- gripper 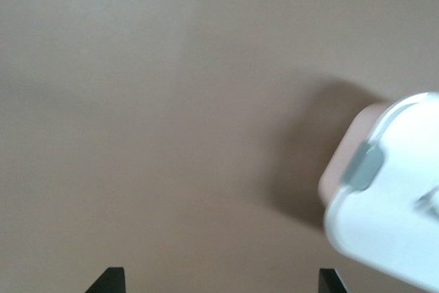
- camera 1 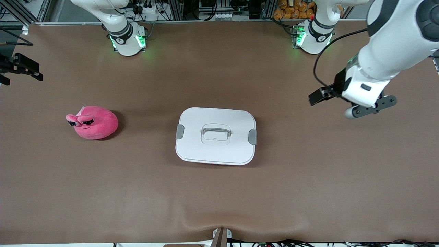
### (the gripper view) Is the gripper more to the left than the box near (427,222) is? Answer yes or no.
yes

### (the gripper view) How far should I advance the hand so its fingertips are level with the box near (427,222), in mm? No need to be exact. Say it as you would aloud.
two hundred seven millimetres

